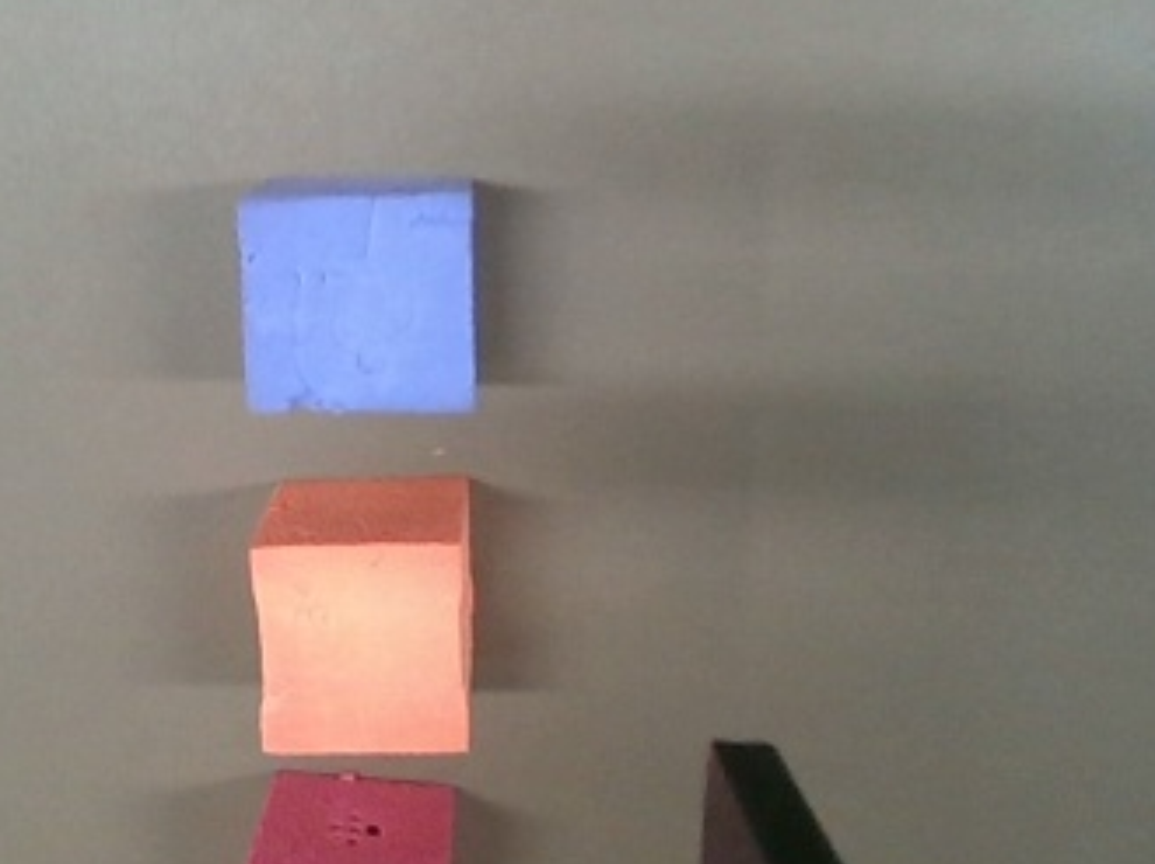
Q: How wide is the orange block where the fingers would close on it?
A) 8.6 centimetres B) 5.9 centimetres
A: B) 5.9 centimetres
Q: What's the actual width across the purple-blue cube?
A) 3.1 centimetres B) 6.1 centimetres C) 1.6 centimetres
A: B) 6.1 centimetres
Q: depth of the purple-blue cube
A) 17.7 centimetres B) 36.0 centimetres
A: B) 36.0 centimetres
